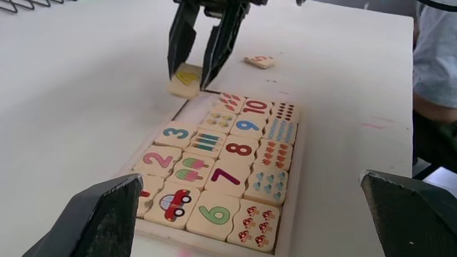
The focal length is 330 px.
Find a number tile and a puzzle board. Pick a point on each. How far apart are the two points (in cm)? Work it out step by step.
Number tile: pixel (215, 210), depth: about 21.4 cm
Puzzle board: pixel (228, 166), depth: about 25.0 cm
Difference across the image: about 2.8 cm
Depth difference = 25.0 - 21.4 = 3.6 cm
Total distance = sqrt(difference across the image^2 + depth difference^2) = sqrt(2.8^2 + 3.6^2) = 4.6 cm
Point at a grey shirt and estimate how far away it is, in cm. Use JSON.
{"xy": [451, 47], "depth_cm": 67.8}
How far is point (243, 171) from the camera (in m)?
0.25
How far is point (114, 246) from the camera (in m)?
0.08
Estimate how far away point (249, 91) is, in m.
0.36
